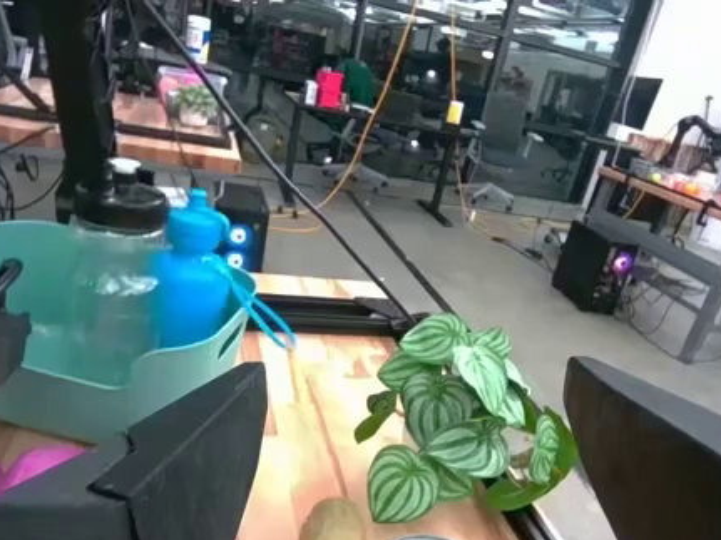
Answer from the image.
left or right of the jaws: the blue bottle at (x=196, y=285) Left
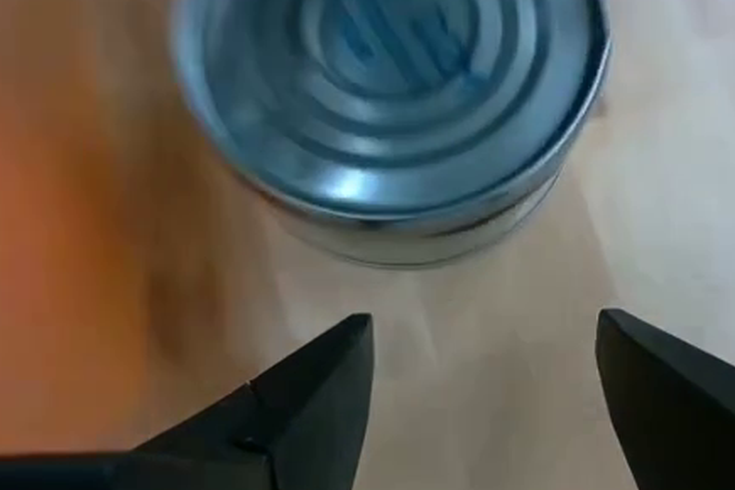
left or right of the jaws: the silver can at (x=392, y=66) Left
